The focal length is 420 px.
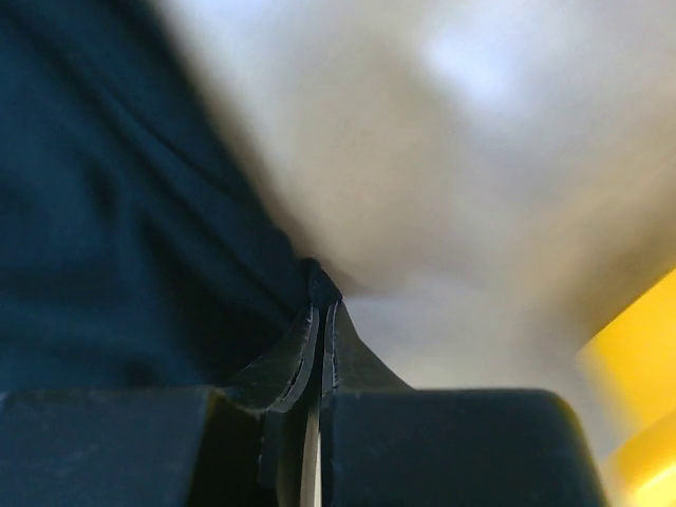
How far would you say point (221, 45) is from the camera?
0.120 metres

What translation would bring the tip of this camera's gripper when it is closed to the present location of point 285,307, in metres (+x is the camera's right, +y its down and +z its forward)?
(-0.015, 0.000, 0.007)

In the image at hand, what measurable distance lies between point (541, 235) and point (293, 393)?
107 millimetres

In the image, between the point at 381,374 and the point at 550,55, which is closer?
the point at 381,374

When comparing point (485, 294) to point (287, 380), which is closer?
point (287, 380)

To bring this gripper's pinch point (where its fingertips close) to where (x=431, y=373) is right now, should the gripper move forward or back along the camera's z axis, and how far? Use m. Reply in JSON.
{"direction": "forward", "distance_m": 0.026}

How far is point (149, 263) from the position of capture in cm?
15.2

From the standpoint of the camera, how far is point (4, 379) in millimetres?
178

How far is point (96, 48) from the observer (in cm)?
11.9

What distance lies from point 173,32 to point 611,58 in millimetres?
123

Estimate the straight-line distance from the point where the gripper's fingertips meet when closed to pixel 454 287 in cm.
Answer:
4.8

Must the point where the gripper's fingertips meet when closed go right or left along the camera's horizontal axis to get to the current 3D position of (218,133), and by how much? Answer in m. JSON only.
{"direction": "left", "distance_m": 0.034}

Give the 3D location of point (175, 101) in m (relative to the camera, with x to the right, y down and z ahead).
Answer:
(-0.050, -0.047, 0.127)

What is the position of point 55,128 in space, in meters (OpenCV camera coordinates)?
(-0.091, -0.041, 0.131)

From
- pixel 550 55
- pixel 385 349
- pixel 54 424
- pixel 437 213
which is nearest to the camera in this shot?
pixel 54 424

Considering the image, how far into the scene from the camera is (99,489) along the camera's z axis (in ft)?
0.096

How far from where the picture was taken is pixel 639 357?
0.136 metres

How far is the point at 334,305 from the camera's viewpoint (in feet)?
0.456

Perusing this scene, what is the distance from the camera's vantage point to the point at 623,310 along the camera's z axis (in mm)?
153

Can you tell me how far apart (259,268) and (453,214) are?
70 millimetres

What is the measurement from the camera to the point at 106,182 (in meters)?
0.140

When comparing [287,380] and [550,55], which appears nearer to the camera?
[287,380]

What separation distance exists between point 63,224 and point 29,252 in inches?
0.83

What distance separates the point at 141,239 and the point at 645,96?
16.6 cm

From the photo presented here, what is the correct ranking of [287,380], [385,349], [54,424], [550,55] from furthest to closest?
1. [385,349]
2. [550,55]
3. [287,380]
4. [54,424]

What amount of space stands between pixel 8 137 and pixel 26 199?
2.1cm

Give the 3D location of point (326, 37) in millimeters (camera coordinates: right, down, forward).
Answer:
(-4, -62, 117)
